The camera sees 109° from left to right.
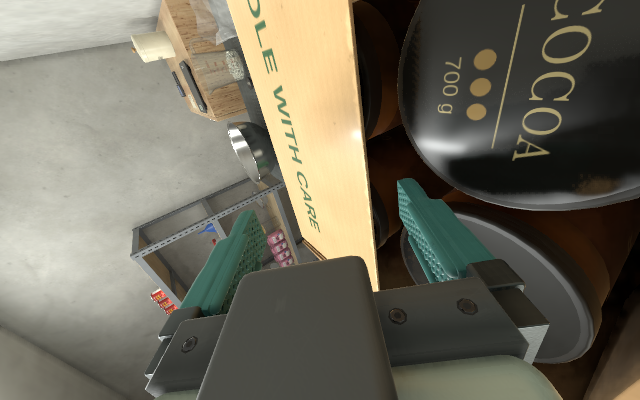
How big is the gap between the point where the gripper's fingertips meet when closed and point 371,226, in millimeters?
46

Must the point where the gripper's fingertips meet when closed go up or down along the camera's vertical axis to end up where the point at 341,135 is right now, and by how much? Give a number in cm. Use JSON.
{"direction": "up", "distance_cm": 5.3}

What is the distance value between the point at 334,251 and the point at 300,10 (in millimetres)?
223

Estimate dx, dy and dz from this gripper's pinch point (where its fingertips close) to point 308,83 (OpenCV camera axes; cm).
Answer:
(-1.3, -9.1, 0.6)

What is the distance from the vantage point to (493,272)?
75 mm

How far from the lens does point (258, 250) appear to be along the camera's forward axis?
150mm

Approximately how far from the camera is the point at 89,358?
1.892 m

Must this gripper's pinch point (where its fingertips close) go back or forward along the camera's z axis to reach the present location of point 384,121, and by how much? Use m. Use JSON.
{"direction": "forward", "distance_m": 0.040}

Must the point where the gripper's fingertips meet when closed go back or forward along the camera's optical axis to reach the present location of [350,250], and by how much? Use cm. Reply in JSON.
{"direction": "forward", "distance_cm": 7.9}

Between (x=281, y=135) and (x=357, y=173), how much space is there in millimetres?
115

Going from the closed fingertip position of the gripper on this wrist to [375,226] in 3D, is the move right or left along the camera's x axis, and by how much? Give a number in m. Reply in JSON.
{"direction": "right", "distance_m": 0.051}

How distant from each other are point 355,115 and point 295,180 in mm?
144

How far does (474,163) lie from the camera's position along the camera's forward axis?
0.125m

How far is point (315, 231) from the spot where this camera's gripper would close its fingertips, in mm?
144

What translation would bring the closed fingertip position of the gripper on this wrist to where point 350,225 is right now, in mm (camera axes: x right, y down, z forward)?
(23, 15, 54)

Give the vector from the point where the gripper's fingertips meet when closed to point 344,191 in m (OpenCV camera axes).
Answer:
(0.015, -0.015, 0.035)

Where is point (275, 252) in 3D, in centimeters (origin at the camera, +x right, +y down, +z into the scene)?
(-43.2, 50.9, 224.7)

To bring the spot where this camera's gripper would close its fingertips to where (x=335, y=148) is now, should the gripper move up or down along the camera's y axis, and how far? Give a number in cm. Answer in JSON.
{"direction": "up", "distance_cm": 4.7}

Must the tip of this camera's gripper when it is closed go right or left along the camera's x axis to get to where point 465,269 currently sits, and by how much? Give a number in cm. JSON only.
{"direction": "right", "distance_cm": 4.6}

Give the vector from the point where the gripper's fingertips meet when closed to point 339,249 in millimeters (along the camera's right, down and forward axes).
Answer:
(17, 47, 102)
